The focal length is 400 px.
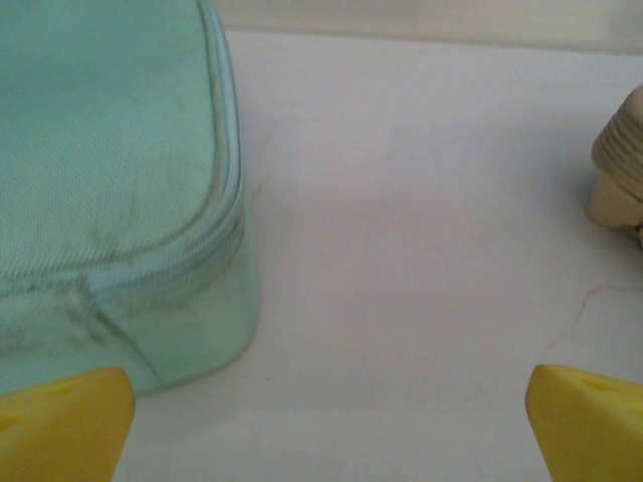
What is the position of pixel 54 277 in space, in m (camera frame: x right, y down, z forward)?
(-0.079, 0.011, 0.115)

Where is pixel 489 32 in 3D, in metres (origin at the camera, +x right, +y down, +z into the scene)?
(0.187, -0.232, 0.437)

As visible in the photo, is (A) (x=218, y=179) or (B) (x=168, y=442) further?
(B) (x=168, y=442)

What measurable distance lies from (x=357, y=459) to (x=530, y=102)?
0.325 meters

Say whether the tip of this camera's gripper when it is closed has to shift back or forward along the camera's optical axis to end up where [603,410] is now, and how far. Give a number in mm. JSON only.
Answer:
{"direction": "back", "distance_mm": 24}

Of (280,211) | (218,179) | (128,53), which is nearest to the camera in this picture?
(218,179)

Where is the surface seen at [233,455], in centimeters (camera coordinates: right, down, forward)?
(-3.7, 9.1, 16.5)

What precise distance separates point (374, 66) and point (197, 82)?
239 millimetres

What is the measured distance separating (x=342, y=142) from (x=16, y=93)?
19.6 cm

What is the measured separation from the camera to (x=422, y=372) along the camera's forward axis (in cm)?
19.2

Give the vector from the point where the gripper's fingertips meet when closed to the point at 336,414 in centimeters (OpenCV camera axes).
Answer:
(0.5, 4.4, 8.4)

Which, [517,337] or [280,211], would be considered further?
[280,211]

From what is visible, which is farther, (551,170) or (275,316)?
(551,170)

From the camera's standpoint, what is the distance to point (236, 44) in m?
0.382

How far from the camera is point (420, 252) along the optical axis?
236 mm

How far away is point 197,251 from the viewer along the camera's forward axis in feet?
0.408

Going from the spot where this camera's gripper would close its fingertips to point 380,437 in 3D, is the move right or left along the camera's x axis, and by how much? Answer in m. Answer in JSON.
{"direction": "right", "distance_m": 0.024}

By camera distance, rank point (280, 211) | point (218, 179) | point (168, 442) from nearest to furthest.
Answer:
point (218, 179) < point (168, 442) < point (280, 211)

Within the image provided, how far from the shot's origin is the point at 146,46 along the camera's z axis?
0.195 metres

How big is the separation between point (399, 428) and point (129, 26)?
0.243 m

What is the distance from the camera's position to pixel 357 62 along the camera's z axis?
37.2 cm

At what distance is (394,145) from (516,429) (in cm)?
20.2

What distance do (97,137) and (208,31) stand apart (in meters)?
0.097

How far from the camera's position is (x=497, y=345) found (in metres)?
0.202

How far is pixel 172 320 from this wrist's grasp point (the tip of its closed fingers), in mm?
70

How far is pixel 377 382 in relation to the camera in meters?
0.187

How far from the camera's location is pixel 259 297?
0.685ft
